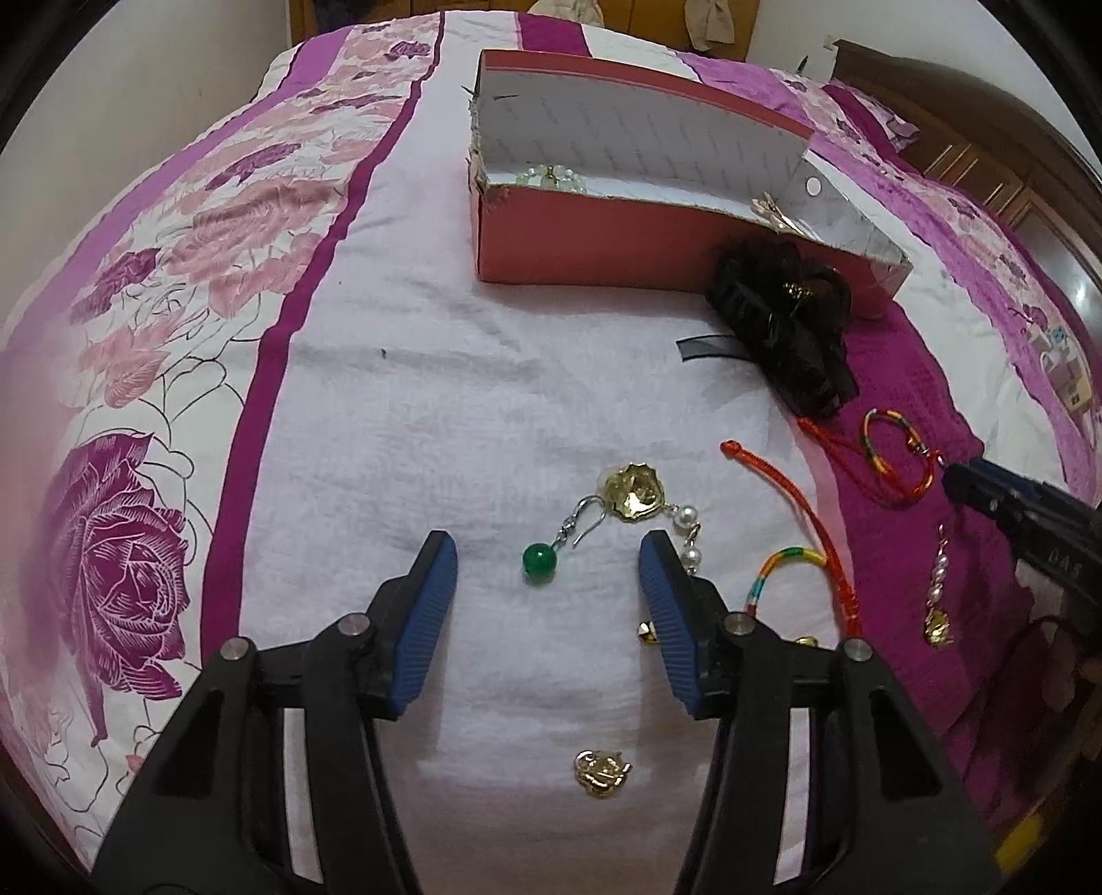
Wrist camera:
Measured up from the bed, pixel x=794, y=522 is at 0 mm.
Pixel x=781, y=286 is 34 mm above the bed.
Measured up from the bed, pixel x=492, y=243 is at 20 mm.
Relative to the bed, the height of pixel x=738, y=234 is 37 mm.
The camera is 116 mm above the bed.
